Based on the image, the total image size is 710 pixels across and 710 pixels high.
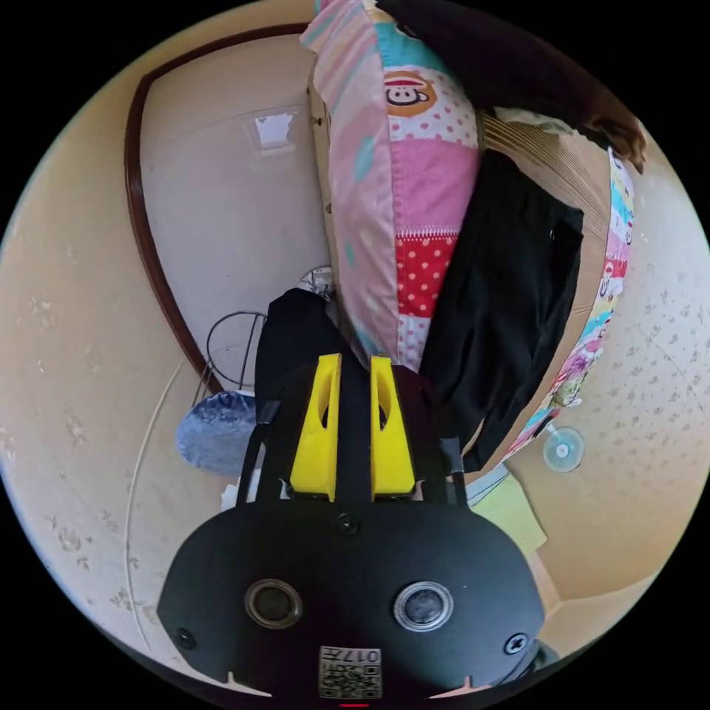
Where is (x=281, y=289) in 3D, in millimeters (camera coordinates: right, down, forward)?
(-275, -264, 708)

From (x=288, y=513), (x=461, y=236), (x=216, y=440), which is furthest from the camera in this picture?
(x=216, y=440)

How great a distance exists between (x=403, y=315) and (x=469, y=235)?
12.8 centimetres

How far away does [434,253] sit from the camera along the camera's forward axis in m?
0.206

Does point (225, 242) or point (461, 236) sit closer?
point (461, 236)

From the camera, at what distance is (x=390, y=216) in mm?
195

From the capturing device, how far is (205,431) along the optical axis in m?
0.382

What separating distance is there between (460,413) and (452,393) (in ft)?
0.288

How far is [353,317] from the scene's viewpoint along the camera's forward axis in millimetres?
466

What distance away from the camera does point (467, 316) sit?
237 mm

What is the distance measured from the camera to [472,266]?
0.639 ft

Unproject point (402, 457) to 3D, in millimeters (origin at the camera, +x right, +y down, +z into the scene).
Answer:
(17, 34, 70)

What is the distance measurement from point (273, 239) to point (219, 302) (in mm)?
301

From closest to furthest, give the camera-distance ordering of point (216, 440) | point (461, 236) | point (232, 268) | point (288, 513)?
point (288, 513) → point (461, 236) → point (216, 440) → point (232, 268)

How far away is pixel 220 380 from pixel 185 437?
1.696ft

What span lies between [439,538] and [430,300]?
0.242 meters

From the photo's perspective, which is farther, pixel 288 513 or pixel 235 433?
pixel 235 433

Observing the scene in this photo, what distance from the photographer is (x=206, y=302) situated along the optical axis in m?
0.638

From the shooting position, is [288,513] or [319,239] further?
[319,239]

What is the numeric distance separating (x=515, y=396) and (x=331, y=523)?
68.4cm

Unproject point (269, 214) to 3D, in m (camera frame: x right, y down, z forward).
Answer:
(-0.285, -0.483, 0.547)

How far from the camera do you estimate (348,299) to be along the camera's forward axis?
0.461 meters

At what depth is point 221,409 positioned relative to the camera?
1.240ft
